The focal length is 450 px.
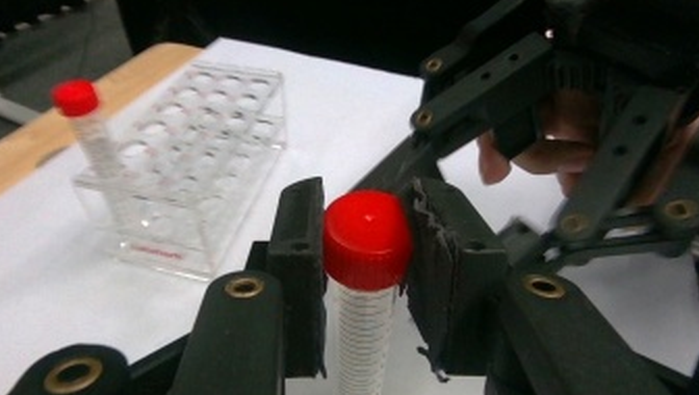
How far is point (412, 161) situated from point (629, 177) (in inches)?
2.39

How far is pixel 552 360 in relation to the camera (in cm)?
5.5

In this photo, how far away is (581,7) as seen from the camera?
14.6cm

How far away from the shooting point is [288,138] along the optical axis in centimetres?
41.3

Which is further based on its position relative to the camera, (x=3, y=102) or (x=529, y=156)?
(x=3, y=102)

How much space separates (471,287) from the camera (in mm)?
73

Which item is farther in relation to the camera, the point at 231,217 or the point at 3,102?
the point at 3,102

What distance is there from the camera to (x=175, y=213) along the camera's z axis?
0.277 m

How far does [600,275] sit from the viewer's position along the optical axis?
31.0cm

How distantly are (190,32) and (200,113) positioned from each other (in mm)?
1287

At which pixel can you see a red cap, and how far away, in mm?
[367,238], 88 mm

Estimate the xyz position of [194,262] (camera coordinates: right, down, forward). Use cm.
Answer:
(-10.2, 4.3, 29.2)

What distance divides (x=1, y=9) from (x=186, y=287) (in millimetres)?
2235

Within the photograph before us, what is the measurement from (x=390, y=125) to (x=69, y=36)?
2.079 metres

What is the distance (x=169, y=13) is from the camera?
137.1 centimetres

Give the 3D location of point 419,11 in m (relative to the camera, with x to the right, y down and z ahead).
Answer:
(0.146, -0.394, 0.968)

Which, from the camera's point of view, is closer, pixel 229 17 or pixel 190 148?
pixel 190 148

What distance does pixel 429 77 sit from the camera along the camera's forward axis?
6.66 inches
